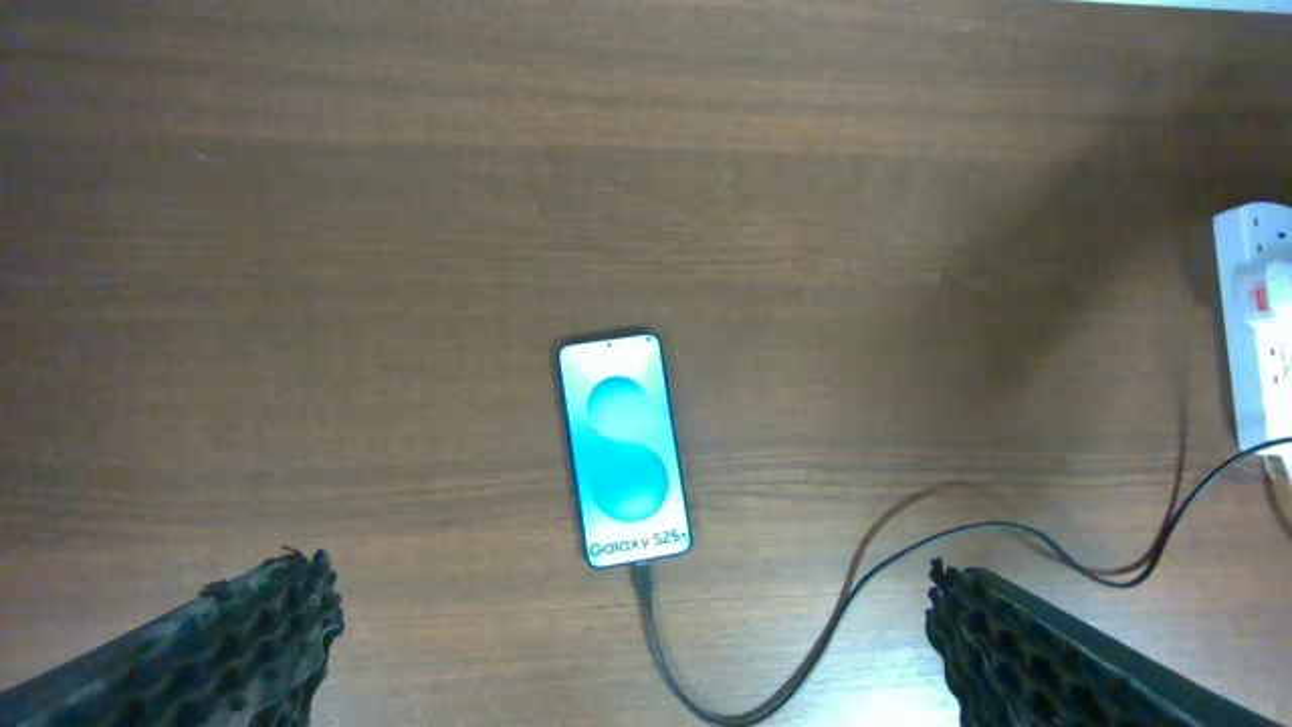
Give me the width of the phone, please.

7.3 cm.

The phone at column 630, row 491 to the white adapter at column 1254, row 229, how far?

55.9 cm.

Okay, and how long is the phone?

15.9 cm.

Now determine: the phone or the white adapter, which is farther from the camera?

The white adapter.

